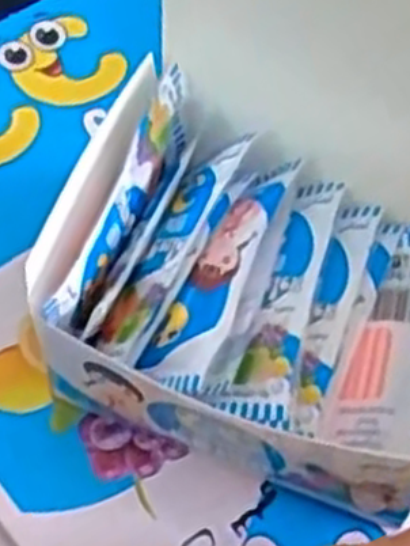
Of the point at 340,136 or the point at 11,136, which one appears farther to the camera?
the point at 11,136

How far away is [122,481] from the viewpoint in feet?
1.25

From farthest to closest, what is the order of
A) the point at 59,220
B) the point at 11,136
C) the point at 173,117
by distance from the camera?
the point at 11,136 > the point at 173,117 > the point at 59,220

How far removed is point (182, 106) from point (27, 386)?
0.12m

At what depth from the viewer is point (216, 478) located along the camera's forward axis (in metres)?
0.38

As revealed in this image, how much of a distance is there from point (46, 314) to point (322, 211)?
0.391 ft

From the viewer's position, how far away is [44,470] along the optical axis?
38.4 centimetres

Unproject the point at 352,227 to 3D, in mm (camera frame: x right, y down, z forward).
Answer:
(56, -17, 397)

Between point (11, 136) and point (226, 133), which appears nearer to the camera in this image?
point (226, 133)

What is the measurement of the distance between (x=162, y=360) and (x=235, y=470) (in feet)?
0.18

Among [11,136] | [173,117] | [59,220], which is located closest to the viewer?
[59,220]

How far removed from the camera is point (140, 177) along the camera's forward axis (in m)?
0.37

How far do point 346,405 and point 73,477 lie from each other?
0.11 metres

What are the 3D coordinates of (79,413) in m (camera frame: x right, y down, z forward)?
(-0.048, 0.054, 0.393)

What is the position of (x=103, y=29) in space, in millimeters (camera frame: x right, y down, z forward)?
(-47, -112, 492)

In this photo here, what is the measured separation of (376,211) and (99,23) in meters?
0.17

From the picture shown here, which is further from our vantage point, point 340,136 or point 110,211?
point 340,136

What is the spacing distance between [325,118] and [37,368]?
0.14 m

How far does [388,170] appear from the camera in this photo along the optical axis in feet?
1.29

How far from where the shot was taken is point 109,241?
1.166 feet

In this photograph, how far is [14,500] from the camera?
376 millimetres

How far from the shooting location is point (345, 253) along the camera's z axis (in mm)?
391

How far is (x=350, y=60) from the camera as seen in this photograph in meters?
0.37
